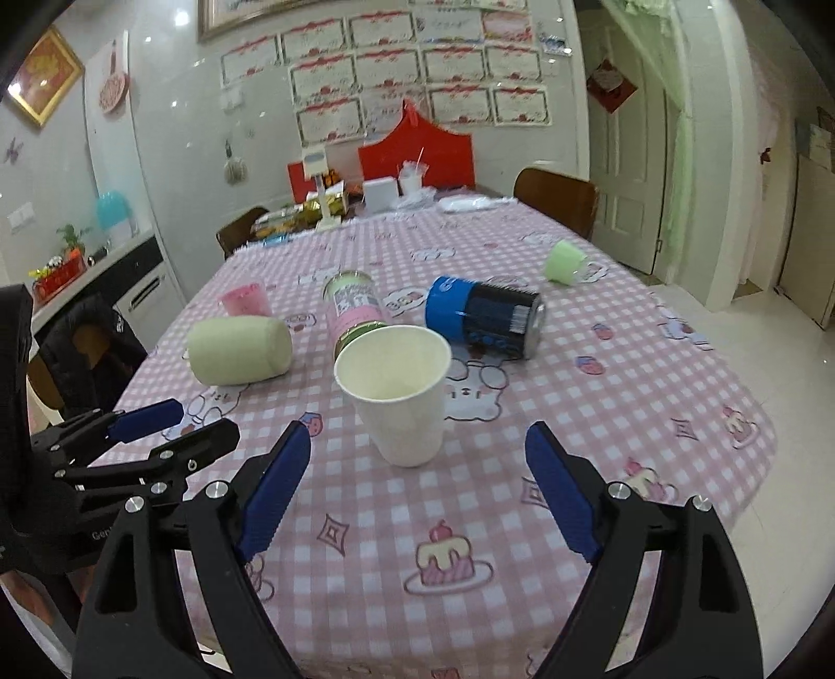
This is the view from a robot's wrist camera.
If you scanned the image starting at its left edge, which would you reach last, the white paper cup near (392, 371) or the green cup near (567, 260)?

the green cup

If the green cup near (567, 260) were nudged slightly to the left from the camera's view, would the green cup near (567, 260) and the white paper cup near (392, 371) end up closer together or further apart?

closer together

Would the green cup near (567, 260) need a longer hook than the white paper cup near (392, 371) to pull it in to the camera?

yes

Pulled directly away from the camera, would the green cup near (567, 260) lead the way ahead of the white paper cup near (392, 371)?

yes

